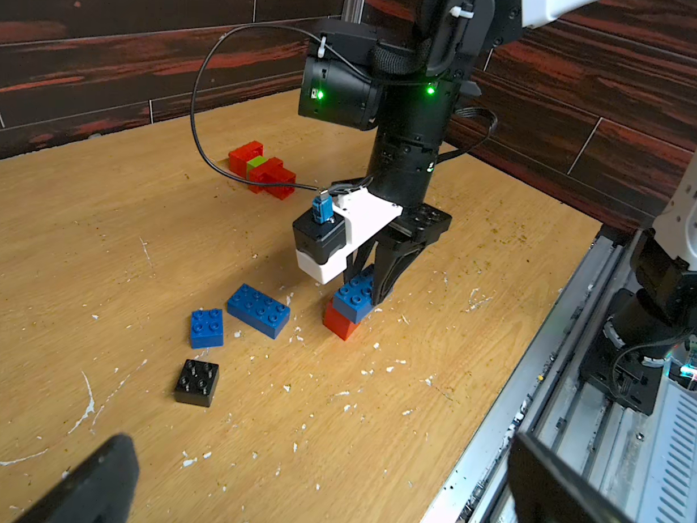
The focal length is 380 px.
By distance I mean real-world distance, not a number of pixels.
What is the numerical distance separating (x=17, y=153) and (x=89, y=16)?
22.3cm

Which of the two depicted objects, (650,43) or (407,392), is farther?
(650,43)

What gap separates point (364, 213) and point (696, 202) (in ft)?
1.03

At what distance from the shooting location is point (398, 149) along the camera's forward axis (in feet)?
1.03

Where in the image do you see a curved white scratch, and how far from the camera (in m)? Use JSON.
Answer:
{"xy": [90, 407], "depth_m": 0.324}

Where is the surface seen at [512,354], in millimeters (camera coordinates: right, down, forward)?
(189, 101, 477)

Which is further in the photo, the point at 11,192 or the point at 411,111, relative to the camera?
the point at 11,192

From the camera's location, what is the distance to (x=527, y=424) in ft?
1.39

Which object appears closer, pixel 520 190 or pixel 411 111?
pixel 411 111

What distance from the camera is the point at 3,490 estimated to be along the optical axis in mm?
272

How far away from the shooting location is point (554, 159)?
2.498 ft

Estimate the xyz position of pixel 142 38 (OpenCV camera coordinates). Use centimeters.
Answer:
(-33.6, -34.1, 56.9)

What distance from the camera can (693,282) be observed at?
41.0 centimetres

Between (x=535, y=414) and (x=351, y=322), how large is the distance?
21.7 centimetres

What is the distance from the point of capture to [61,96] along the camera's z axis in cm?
52.9

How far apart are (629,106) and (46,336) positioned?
87.1 cm

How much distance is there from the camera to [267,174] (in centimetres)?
57.4

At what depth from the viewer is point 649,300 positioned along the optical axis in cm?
46.7
